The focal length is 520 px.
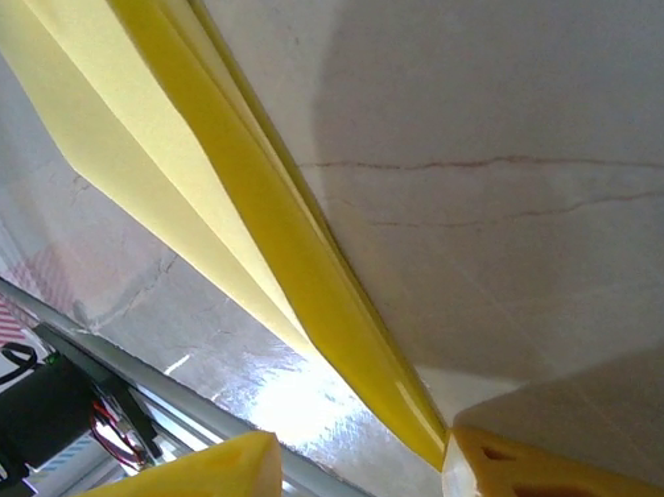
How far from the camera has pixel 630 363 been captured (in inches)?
2.22

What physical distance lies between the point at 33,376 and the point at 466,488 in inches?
15.38

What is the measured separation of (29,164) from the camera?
0.19 m

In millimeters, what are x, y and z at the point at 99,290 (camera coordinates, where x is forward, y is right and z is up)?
(229, -101, -19)

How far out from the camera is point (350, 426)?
11.9 centimetres

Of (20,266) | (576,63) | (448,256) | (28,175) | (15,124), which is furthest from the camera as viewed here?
(20,266)

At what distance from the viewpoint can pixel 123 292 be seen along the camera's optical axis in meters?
0.20

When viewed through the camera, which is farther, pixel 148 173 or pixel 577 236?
pixel 148 173

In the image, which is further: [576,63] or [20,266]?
[20,266]

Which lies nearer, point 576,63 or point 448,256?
point 576,63

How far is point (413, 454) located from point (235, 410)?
92 mm

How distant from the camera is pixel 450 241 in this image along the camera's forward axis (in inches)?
2.60

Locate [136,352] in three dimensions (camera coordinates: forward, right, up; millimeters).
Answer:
(243, -91, -49)

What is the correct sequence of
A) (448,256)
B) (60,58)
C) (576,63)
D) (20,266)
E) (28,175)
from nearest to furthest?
(576,63) < (448,256) < (60,58) < (28,175) < (20,266)

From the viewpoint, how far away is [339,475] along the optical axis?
0.14m

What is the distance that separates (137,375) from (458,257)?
0.26 metres

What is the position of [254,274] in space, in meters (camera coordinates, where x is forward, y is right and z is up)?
(0.104, -0.015, -0.005)

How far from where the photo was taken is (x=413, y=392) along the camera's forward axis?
3.52 inches

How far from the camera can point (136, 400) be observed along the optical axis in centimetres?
32.7

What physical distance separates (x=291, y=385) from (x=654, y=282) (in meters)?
0.10

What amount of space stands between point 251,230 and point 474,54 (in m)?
0.05

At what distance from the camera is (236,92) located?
8.1 centimetres

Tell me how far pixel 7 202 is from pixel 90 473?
51.9 centimetres
